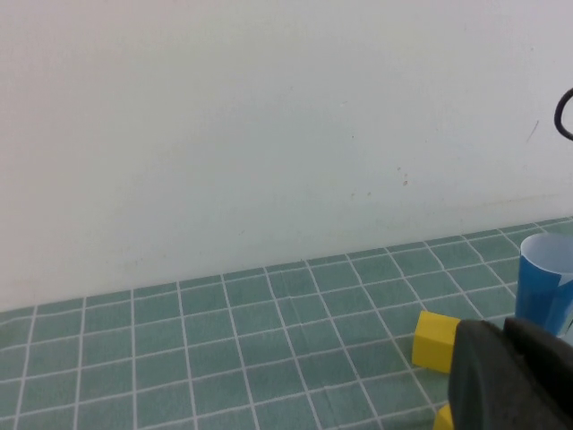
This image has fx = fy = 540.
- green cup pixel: Not in frame
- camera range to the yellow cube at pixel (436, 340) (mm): 512
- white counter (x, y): Not in the image
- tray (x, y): Not in frame
